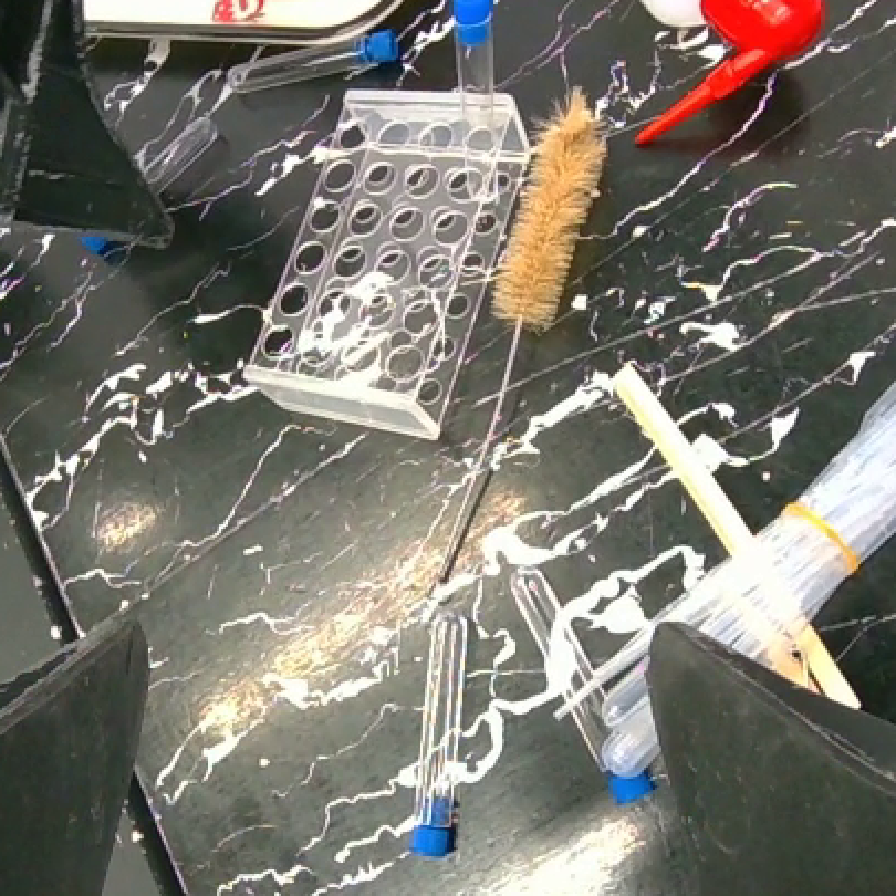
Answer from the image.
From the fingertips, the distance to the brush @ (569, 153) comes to 259 mm.
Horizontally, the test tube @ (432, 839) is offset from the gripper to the right.
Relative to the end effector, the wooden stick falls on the right.
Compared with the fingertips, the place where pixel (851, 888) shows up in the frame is lower.
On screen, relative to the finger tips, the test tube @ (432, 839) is lower.
